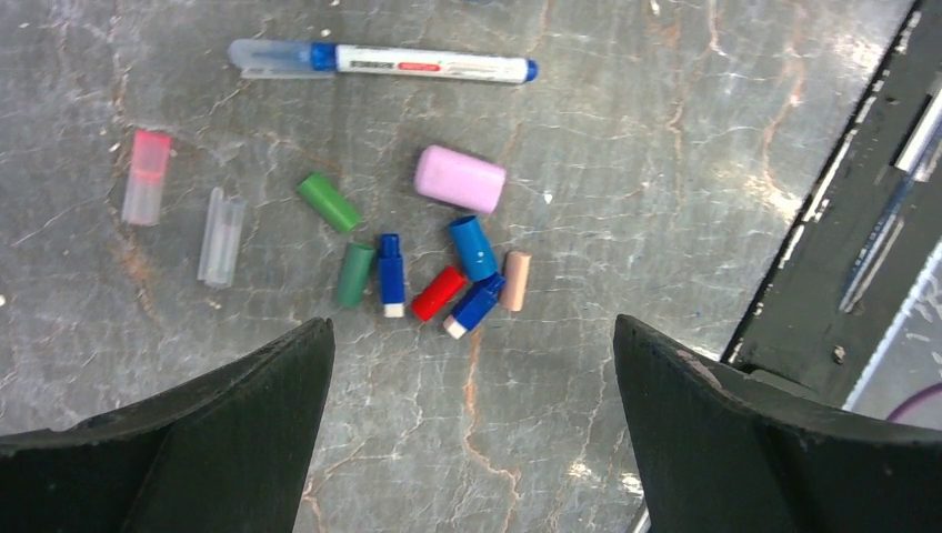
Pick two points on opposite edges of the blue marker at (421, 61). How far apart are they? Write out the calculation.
Physical size: about 13.5 cm
Edges: (230, 58), (535, 63)
Apparent size = sqrt((535 - 230)^2 + (63 - 58)^2) = 305 px
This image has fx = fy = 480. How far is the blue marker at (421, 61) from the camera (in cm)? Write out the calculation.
Depth = focal length * physical size / apparent size = 480 * 13.5 / 305 = 21.2 cm
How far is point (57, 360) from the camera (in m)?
0.22
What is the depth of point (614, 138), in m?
0.26
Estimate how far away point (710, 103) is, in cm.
26.6
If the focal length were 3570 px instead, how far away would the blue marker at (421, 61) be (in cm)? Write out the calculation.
Depth = focal length * physical size / apparent size = 3570 * 13.5 / 305 = 158.0 cm
